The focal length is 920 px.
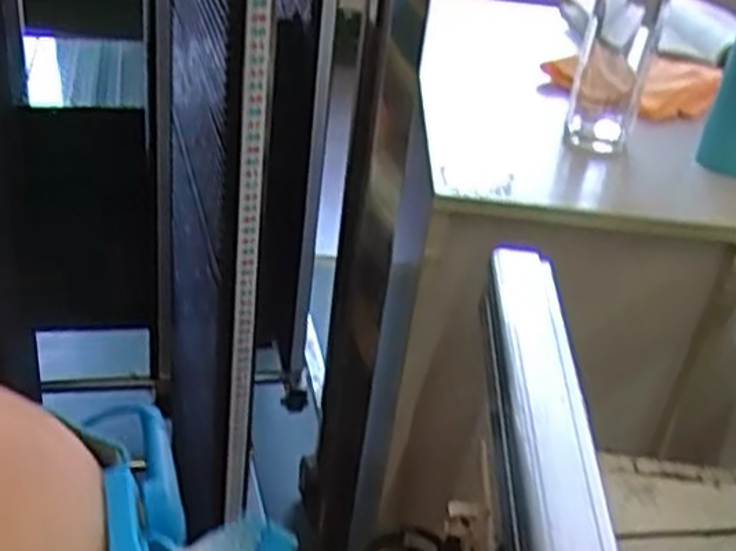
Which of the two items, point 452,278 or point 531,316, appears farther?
point 452,278

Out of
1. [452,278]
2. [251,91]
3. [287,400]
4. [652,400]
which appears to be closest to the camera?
[251,91]

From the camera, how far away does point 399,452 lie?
0.981m

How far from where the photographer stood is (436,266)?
0.841 meters

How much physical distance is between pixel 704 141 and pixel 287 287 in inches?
25.28

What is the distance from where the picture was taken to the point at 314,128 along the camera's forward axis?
3.835 ft

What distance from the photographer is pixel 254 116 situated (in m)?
0.650

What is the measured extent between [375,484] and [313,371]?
429 millimetres

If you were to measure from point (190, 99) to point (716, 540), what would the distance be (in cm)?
59.1

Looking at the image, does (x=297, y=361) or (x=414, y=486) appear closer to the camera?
(x=414, y=486)

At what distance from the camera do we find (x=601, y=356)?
3.085ft

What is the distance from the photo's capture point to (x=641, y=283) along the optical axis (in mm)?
894

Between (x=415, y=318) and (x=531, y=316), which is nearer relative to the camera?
(x=531, y=316)

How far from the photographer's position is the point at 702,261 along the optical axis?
87.6 cm

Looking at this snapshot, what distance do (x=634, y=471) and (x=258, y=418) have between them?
2.568ft

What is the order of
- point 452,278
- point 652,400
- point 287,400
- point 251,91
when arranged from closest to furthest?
point 251,91, point 452,278, point 652,400, point 287,400

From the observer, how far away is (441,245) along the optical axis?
2.704 ft

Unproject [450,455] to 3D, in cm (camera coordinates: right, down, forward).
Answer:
(8.5, 18.8, 96.7)

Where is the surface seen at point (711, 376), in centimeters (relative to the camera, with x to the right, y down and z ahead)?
(34.9, 10.3, 94.6)

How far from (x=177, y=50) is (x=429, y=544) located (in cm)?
55.5

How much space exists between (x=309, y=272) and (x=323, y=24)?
406 mm

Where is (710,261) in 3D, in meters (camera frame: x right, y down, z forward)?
(0.322, -0.014, 0.873)

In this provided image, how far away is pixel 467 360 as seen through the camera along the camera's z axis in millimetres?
911
